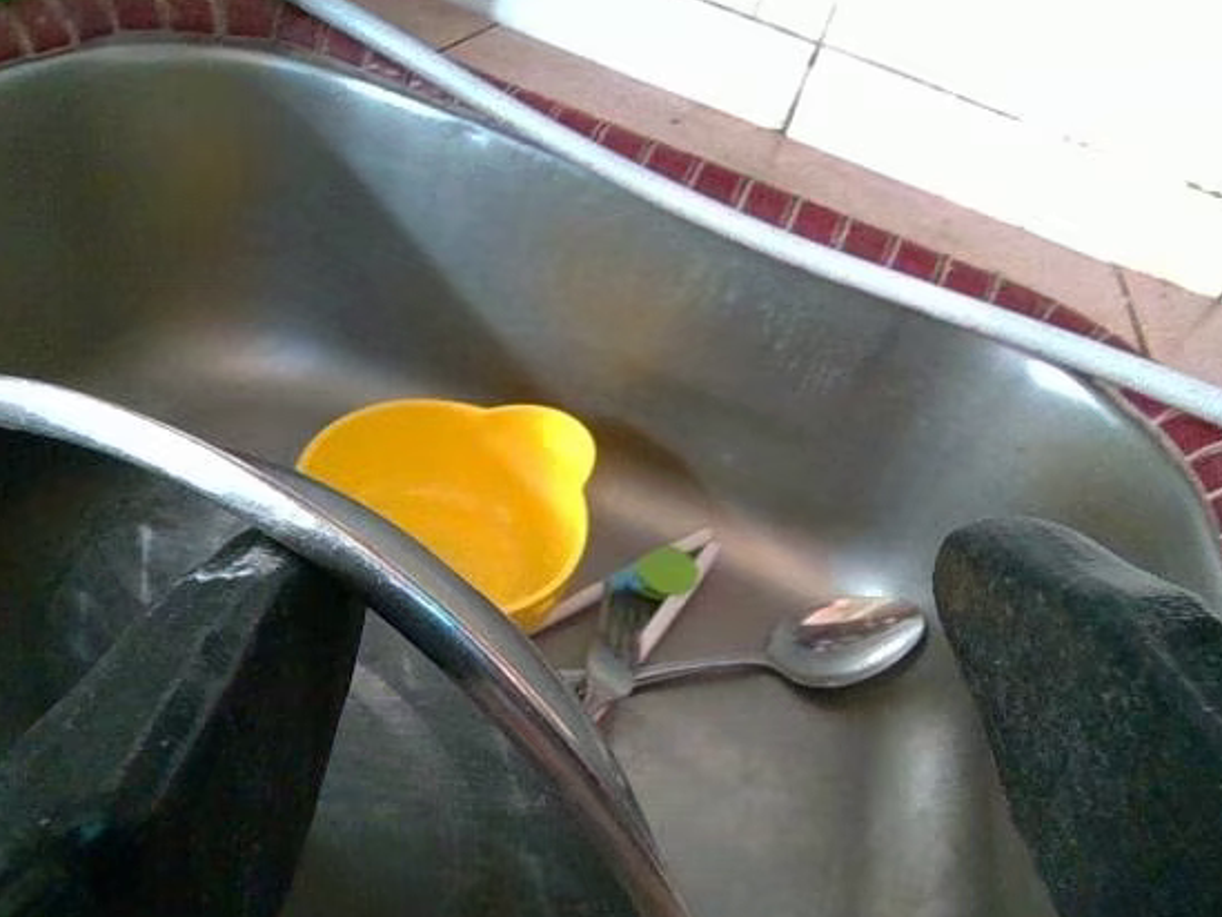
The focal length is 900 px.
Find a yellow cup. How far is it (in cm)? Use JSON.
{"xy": [457, 490], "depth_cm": 33.5}
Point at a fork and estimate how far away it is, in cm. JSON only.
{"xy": [611, 635], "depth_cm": 34.3}
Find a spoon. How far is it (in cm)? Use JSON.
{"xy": [835, 635], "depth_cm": 35.1}
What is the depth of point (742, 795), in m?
0.315
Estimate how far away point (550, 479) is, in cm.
32.9
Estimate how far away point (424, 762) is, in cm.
11.9
